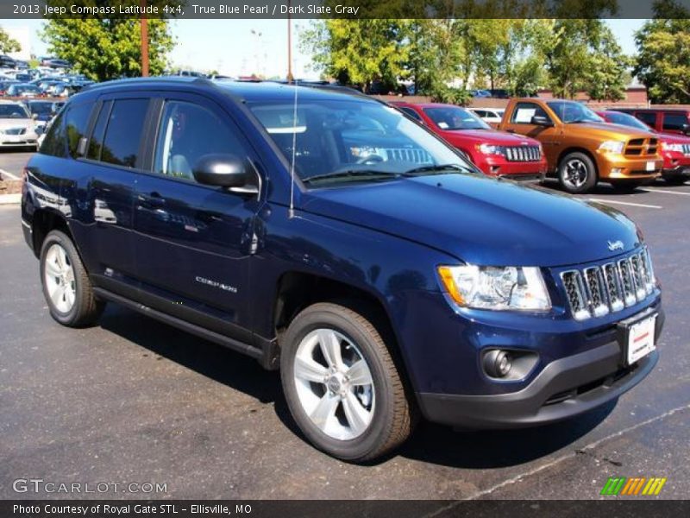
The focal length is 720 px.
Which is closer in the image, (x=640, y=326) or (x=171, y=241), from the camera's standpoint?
(x=640, y=326)

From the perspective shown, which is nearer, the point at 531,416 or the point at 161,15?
the point at 531,416

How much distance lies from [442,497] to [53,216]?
12.7 feet

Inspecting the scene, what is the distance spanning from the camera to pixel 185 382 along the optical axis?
4504 mm

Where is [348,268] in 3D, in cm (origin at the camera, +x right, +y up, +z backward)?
(2, -4, -326)

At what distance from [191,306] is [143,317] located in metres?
1.90

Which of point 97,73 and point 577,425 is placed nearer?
point 577,425

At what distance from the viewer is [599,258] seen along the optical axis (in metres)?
3.27

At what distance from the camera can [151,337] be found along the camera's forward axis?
17.8 feet

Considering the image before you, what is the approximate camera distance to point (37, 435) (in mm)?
3781

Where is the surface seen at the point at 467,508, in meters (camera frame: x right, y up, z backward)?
(0.53, -1.07, -3.10)

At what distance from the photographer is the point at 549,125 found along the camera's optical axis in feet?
47.9

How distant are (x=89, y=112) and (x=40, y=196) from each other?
0.82 m

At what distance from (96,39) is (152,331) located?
24.6m

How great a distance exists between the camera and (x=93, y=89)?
5387 millimetres

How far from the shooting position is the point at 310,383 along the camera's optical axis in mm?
3637

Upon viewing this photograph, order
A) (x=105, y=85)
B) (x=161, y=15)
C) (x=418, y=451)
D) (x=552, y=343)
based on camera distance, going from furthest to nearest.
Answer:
(x=161, y=15), (x=105, y=85), (x=418, y=451), (x=552, y=343)

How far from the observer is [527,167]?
12891 millimetres

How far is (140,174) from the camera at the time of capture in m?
4.51

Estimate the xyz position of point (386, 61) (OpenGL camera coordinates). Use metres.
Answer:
(2.56, 12.08, -44.12)

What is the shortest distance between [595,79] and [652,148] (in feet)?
121

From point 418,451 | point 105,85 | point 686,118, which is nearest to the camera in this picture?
point 418,451

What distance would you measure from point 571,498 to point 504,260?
111 cm
